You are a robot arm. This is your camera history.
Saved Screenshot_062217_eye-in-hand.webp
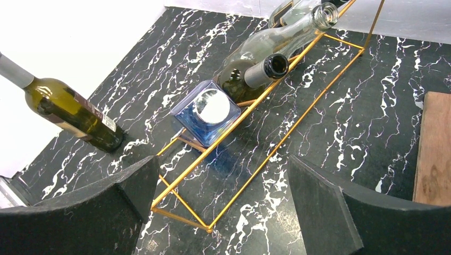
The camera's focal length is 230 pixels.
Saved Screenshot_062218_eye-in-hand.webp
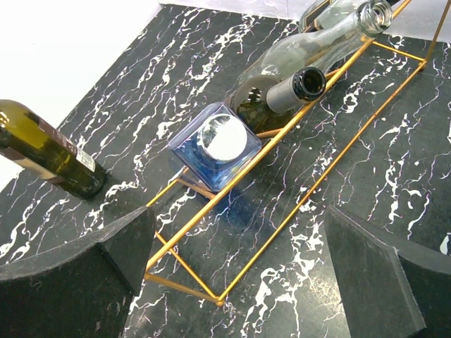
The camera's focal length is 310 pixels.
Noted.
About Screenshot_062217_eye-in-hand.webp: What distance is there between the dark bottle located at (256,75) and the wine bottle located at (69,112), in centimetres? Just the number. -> 36.9
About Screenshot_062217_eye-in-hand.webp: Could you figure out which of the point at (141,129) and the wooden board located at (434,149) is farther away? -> point at (141,129)
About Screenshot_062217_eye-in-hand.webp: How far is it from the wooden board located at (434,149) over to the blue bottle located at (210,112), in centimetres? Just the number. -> 39.2
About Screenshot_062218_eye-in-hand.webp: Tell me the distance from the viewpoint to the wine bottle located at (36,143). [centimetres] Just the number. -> 45.2
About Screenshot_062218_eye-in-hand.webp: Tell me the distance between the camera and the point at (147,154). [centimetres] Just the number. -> 58.4
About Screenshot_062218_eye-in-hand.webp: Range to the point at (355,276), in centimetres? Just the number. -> 10.6
